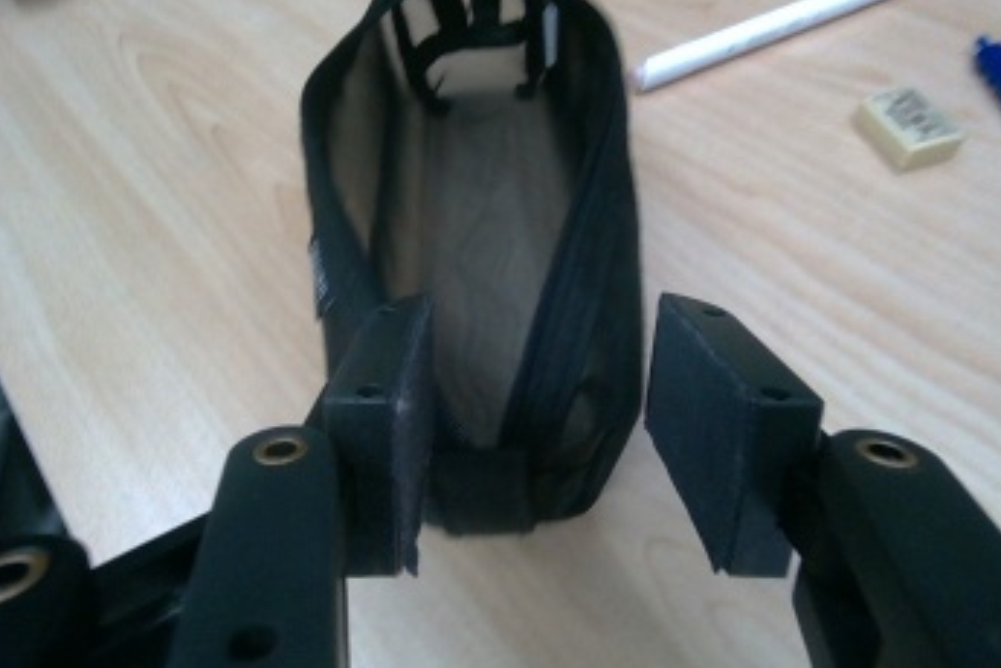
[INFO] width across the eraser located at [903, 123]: 3.5 cm.
